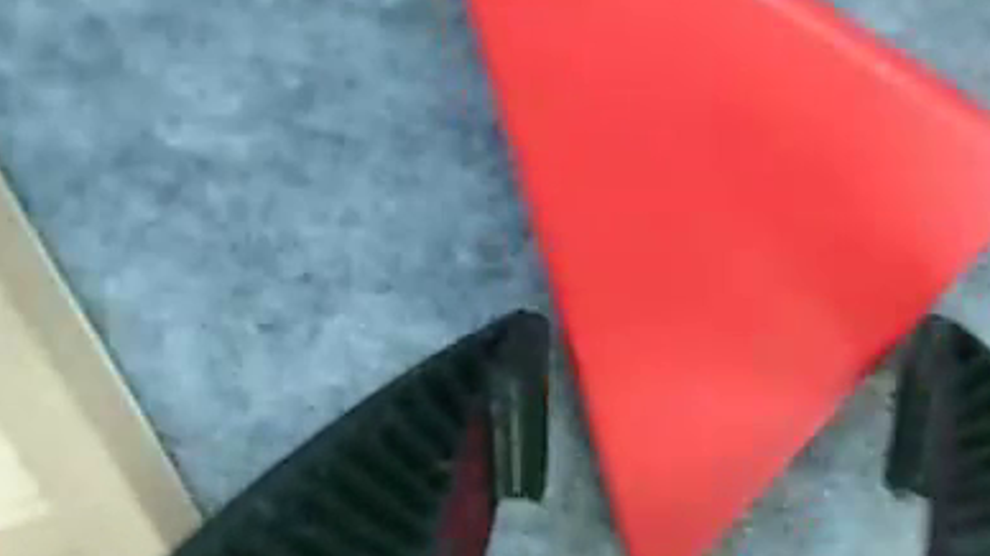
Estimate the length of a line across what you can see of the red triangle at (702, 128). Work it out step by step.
Real size: about 3.8 cm
Endpoints: (520, 181), (917, 66)
Apparent size = sqrt((917 - 520)^2 + (181 - 66)^2) = 413 px
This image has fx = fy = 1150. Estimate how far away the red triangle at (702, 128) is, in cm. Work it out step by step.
Distance = focal length * real size / apparent size = 1150 * 3.8 / 413 = 10.6 cm
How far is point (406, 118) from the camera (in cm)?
11.4
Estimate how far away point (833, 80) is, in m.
0.102
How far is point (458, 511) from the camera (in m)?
0.098
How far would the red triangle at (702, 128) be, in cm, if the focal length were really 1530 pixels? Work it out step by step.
Distance = focal length * real size / apparent size = 1530 * 3.8 / 413 = 14.1 cm
